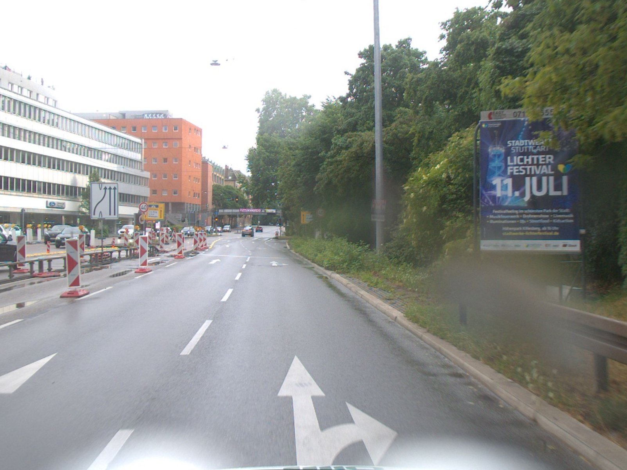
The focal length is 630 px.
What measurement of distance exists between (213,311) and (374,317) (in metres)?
2.99

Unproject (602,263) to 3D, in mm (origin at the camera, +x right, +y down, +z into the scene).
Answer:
(7073, 648, 15614)

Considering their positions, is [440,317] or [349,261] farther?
[349,261]

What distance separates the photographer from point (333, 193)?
37341 millimetres

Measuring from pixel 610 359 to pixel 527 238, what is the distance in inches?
268

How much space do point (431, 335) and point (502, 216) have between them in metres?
3.99

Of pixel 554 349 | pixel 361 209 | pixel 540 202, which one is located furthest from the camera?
pixel 361 209

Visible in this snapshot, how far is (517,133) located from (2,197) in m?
76.8

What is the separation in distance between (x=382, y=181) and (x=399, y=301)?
59.8 ft

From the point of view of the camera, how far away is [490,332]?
8306 millimetres

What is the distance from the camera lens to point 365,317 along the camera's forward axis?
454 inches

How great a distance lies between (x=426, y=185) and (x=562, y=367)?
12115 millimetres

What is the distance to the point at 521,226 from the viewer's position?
12035mm

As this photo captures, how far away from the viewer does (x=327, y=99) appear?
5141cm

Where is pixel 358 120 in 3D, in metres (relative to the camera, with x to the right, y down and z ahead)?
(2.64, -6.41, 36.93)

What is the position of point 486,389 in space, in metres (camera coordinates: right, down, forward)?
(1.73, 1.47, 6.36)

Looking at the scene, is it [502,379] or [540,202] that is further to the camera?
[540,202]

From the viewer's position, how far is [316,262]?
30.0 meters

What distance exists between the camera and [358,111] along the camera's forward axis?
37.8 metres

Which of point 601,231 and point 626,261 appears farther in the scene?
point 601,231

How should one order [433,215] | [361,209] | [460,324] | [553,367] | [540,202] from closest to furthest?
[553,367]
[460,324]
[540,202]
[433,215]
[361,209]

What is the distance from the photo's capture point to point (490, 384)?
6.47m

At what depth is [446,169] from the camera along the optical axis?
58.5ft
